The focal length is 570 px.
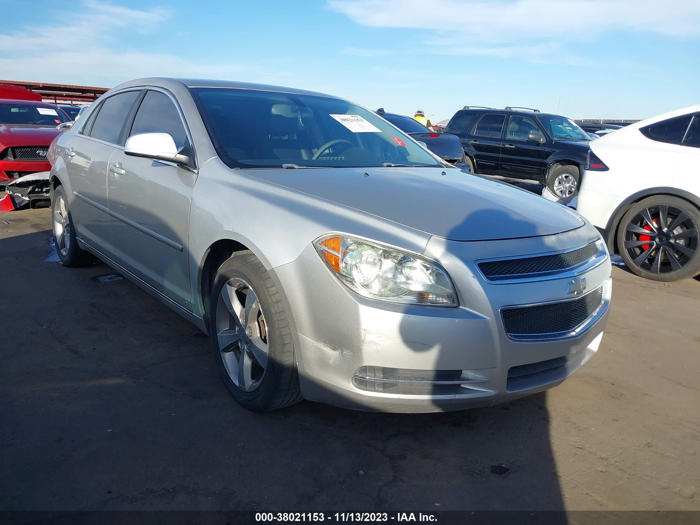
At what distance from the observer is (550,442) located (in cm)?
267

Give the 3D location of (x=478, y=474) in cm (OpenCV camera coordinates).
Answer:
(55, 90, 241)

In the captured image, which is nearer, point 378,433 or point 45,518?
point 45,518

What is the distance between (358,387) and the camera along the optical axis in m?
2.37

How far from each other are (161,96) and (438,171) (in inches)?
73.6

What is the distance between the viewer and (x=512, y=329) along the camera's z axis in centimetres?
234

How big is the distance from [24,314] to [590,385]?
12.5 feet

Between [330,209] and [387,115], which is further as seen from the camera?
[387,115]

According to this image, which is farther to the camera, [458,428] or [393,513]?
[458,428]

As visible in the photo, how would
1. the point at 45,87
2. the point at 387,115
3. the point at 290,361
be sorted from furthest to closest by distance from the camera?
1. the point at 45,87
2. the point at 387,115
3. the point at 290,361

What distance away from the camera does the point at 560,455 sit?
257 cm

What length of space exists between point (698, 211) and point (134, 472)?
5130 mm

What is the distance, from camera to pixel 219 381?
3193mm

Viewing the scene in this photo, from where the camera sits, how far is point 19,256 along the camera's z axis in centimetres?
565

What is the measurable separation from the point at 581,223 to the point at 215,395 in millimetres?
2141

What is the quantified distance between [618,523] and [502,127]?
10.6m

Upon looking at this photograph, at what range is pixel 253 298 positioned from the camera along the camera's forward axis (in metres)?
2.71

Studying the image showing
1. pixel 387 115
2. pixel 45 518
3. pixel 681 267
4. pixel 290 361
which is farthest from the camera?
pixel 387 115

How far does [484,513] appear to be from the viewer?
2.18 metres

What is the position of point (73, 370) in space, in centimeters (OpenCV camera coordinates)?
(-159, 62, 326)

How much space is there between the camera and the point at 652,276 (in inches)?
216

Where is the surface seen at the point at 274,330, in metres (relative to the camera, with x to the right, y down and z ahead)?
(-0.34, 0.30, 2.54)

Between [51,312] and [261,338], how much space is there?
7.36 ft
